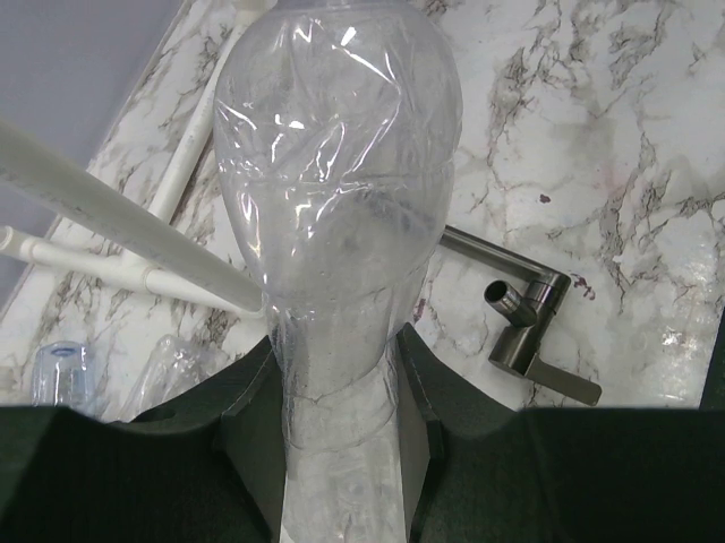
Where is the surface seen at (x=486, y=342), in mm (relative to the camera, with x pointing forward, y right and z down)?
(355, 96, 52)

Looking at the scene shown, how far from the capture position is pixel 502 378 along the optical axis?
0.342m

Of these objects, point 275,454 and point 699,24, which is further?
point 699,24

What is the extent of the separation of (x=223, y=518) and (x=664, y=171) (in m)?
0.406

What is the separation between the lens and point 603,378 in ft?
1.050

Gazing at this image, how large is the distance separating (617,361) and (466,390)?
0.940 ft

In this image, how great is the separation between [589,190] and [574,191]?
11 mm

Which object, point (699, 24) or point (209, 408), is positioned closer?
point (209, 408)

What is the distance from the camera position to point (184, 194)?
52.0 cm

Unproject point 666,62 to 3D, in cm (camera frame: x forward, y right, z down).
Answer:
(38.3, 26.2, -18.7)

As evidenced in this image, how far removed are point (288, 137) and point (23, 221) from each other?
0.634m

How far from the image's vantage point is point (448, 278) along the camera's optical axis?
1.255ft

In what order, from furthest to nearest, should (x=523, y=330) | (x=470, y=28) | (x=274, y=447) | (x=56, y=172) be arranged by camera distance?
(x=470, y=28) → (x=523, y=330) → (x=56, y=172) → (x=274, y=447)

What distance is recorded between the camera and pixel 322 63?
0.086 metres

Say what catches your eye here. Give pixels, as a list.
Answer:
- clear bottle [341,170]

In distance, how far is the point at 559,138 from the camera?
0.392 metres

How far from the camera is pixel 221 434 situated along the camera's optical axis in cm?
6.8

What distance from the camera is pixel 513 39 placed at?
0.443 metres
